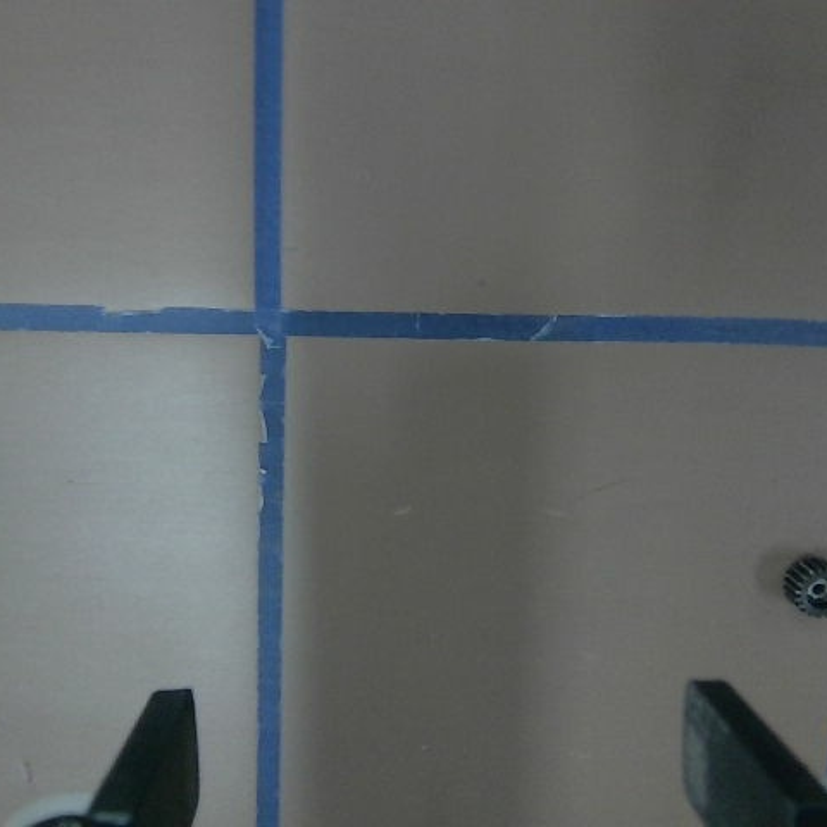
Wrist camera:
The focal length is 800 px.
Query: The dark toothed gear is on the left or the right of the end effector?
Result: I'm going with right.
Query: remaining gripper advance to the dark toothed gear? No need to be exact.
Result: Estimated 6 in.
